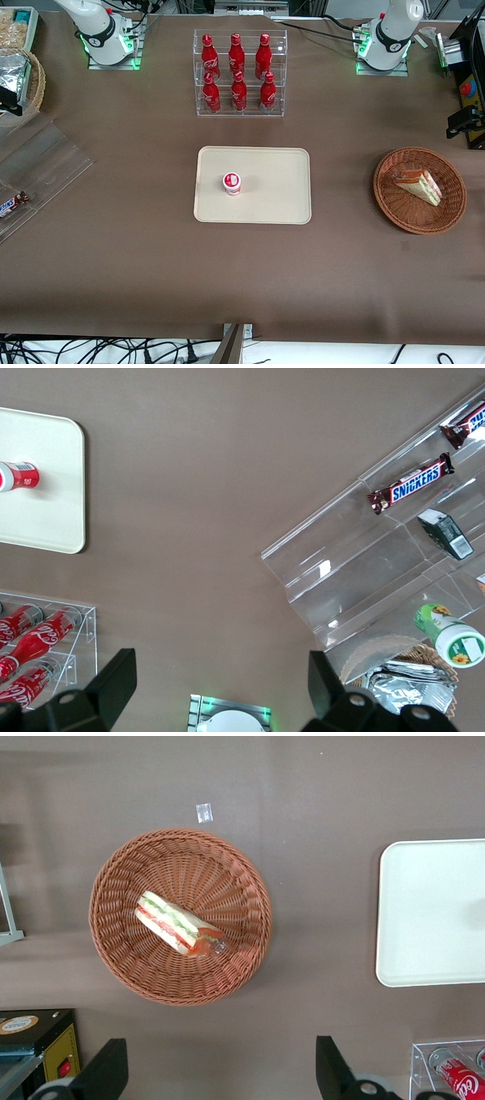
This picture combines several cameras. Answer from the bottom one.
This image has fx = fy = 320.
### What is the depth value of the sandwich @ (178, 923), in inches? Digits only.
18.5

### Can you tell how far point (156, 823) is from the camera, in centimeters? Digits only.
54.6

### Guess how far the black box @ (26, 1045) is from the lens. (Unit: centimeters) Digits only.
47.8

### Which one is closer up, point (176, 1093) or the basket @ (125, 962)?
basket @ (125, 962)

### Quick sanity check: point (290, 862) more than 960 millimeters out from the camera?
no

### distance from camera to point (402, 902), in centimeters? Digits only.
57.1

